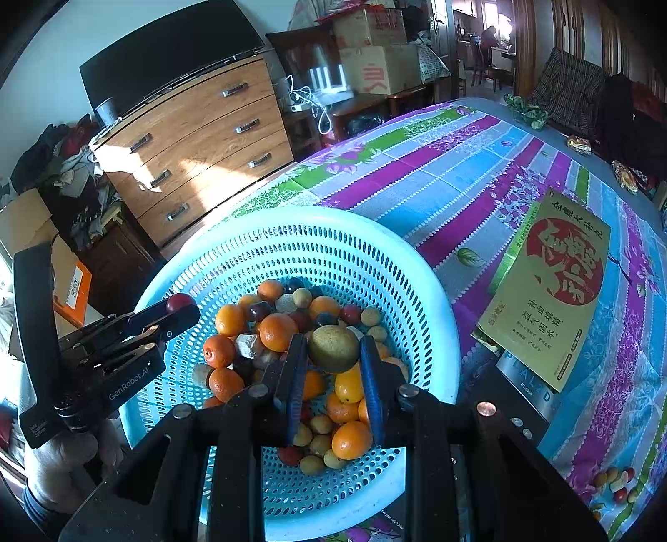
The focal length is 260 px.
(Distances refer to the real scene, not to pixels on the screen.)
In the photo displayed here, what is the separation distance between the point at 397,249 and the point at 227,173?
3.158 feet

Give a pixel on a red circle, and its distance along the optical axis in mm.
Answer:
[555,287], 190 mm

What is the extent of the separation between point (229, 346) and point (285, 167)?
3.438 ft

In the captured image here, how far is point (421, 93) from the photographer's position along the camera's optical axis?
1310mm

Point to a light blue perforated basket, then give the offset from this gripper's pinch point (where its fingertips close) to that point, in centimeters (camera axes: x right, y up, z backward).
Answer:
(317, 224), offset (-2.1, 9.7, -16.2)

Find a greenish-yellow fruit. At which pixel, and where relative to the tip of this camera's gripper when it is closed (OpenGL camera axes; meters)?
(334, 348), offset (-0.001, 0.005, 0.020)

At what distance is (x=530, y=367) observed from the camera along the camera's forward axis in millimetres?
169

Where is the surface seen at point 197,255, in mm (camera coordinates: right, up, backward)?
(-171, 27, -285)

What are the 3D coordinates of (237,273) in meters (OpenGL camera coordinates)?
(-0.130, 0.005, -0.326)

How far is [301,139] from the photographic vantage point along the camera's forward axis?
1.157 m

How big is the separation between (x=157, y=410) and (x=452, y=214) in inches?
20.74

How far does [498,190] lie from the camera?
43.4cm

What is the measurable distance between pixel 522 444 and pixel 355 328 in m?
0.239

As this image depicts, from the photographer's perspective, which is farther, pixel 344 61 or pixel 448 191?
pixel 344 61

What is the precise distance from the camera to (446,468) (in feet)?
0.144

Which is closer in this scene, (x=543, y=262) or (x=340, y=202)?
(x=543, y=262)

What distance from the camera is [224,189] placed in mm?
977

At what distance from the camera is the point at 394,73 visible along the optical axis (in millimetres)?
1073

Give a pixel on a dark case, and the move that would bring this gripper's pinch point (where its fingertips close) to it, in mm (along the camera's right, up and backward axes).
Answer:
(520, 392), offset (160, -64, -33)

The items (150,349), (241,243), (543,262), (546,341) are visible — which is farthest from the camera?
(241,243)

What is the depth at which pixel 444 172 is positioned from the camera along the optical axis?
1.576 ft
